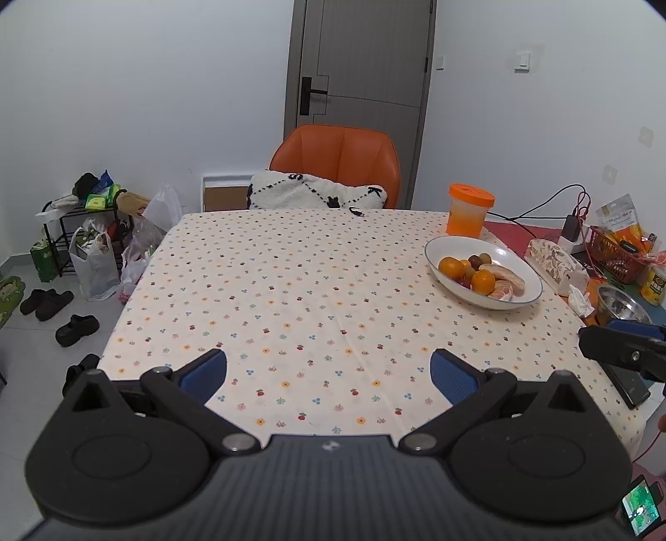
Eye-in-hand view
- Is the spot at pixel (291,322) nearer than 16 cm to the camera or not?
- no
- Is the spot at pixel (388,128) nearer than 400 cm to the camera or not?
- yes
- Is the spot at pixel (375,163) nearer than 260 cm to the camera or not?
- yes
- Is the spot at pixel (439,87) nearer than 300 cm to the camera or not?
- yes
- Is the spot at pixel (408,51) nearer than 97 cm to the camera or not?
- no
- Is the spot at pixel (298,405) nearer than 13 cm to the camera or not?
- no
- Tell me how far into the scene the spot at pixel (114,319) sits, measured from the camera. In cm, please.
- 135 cm
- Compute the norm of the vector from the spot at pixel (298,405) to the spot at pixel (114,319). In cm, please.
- 156 cm
